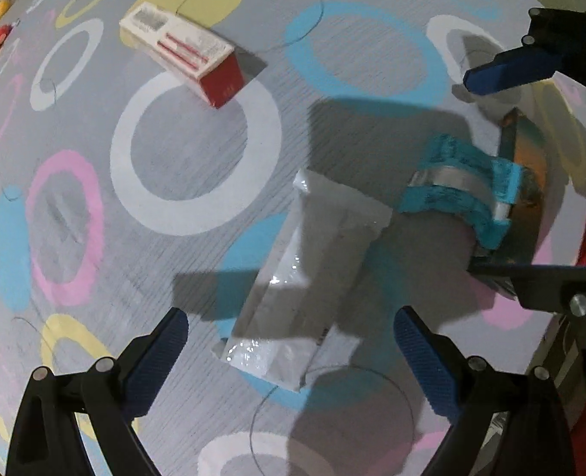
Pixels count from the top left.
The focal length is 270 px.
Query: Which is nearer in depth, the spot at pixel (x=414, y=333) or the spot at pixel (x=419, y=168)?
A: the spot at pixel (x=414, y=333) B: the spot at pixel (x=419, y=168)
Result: A
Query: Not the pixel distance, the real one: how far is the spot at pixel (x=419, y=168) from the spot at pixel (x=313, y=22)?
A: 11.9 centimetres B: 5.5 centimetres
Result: A
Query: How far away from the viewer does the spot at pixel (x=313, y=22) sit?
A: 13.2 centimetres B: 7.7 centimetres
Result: A
